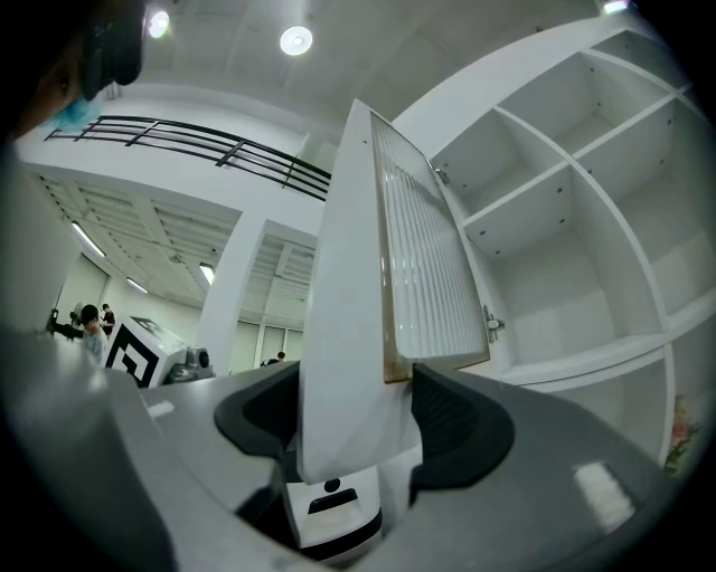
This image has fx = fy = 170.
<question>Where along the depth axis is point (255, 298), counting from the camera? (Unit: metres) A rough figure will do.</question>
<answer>roughly 3.24m</answer>
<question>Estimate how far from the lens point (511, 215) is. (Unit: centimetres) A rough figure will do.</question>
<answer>roughly 28cm</answer>
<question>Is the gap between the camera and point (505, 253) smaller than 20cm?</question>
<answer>no</answer>
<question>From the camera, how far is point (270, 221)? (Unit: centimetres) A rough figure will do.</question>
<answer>roughly 130cm</answer>
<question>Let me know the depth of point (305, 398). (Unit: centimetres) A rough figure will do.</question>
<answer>roughly 7cm</answer>
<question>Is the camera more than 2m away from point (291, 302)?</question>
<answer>yes</answer>
